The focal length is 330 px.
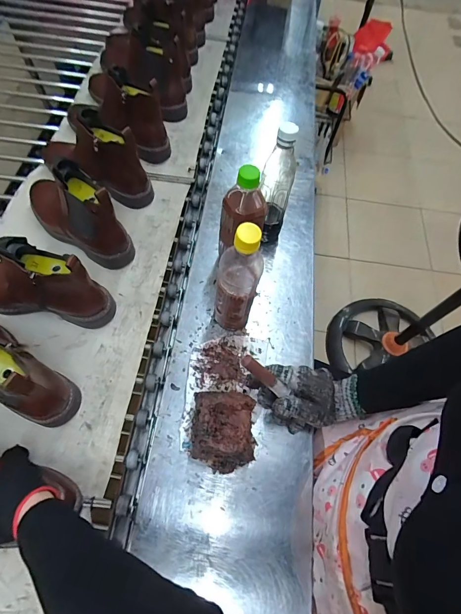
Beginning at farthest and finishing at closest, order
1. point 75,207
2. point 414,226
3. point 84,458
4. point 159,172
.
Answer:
1. point 414,226
2. point 159,172
3. point 75,207
4. point 84,458

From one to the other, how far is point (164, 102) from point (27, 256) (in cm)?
54.1

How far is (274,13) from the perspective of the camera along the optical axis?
3.726 ft

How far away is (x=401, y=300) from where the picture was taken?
1417 mm

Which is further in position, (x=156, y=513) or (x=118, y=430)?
(x=118, y=430)

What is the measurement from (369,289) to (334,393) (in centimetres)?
109.9

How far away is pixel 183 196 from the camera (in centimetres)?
72.3

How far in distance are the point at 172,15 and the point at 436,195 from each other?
1446 mm

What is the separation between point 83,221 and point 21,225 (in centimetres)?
19.5

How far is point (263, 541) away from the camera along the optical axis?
429 mm

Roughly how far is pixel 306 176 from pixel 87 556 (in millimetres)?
746

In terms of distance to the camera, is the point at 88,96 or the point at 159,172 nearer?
the point at 159,172

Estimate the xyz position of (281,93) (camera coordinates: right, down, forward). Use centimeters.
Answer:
(13.2, -55.8, 86.5)

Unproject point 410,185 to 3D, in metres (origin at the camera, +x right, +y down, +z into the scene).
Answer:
(0.883, -0.595, 1.622)

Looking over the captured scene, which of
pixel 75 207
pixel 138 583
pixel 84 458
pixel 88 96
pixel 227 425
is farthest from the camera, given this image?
pixel 88 96

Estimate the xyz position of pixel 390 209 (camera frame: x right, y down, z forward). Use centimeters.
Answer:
(82.6, -50.2, 170.9)

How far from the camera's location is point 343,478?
394mm

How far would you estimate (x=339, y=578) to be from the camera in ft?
1.108

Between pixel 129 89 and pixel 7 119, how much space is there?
1.271 feet

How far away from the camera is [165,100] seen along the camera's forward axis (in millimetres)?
785

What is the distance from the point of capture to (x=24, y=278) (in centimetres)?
44.9

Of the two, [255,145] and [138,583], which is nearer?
[138,583]

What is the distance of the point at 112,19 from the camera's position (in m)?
1.056
